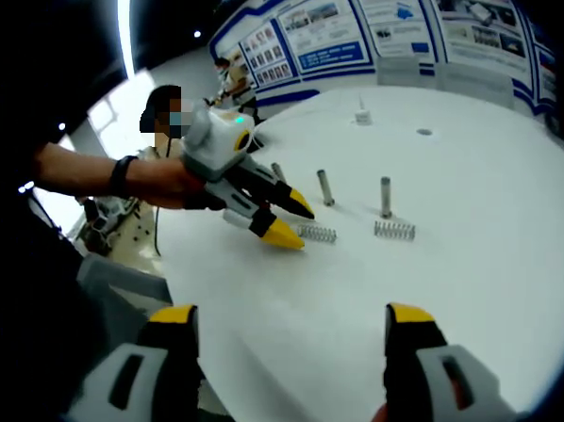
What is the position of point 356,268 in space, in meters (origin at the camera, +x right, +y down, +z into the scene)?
(0.081, 0.064, 0.200)

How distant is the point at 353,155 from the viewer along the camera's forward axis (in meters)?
0.369

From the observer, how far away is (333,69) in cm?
196.6

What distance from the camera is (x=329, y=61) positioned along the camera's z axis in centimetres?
190.9

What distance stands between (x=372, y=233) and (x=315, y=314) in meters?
0.119

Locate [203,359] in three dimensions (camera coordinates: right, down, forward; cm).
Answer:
(-9.7, 17.5, 17.3)

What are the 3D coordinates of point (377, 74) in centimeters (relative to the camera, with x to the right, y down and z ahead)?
(88.5, -130.8, 139.1)

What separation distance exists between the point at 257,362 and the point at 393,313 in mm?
148

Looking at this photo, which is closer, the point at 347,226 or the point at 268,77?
the point at 347,226

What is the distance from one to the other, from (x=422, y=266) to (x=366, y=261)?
65 millimetres

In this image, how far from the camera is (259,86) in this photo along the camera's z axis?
10.266 feet

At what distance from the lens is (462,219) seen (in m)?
0.175

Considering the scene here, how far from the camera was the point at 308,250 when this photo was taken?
244 millimetres

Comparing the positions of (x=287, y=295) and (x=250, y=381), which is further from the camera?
(x=287, y=295)

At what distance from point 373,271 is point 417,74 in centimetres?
189.6

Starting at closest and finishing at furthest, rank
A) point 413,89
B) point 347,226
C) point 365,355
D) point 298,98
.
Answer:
1. point 365,355
2. point 347,226
3. point 413,89
4. point 298,98

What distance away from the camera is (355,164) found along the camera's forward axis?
34.4 cm

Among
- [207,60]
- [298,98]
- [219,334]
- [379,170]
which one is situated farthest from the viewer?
[207,60]

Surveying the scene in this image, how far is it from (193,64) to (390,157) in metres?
4.774

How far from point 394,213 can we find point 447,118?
1.428 feet

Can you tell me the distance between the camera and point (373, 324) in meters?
0.148

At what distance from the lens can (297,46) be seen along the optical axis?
2002mm

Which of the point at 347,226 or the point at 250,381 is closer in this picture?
the point at 250,381
